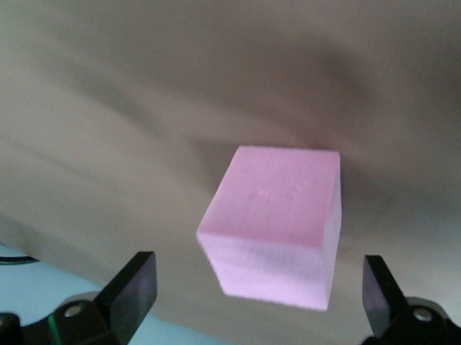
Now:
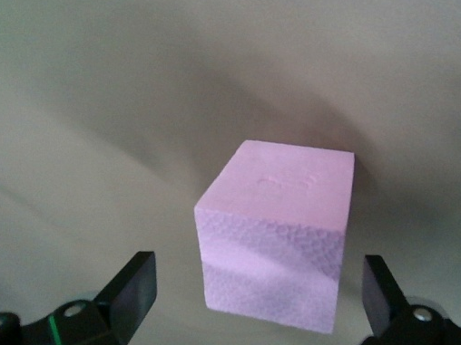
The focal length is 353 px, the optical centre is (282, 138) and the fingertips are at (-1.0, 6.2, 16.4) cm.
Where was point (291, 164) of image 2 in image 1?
[279, 172]
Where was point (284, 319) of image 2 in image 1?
[286, 300]
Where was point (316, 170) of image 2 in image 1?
[301, 178]
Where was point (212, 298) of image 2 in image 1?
[227, 286]
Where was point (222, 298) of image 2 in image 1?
[234, 286]
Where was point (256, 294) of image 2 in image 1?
[260, 284]
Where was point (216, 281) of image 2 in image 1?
[226, 275]
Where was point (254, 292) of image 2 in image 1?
[258, 283]
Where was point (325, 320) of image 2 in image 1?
[320, 301]
